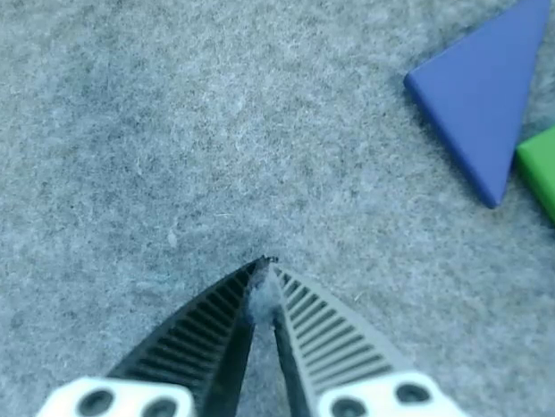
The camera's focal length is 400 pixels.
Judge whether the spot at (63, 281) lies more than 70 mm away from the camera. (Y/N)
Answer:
Y
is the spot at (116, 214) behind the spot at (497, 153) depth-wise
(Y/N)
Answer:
Y
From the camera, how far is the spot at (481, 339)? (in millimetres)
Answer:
114 mm
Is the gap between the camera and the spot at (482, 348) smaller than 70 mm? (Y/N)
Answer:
N
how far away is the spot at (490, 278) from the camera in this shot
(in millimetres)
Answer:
115 mm
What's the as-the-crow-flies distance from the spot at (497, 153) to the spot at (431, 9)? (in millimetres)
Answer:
50 mm
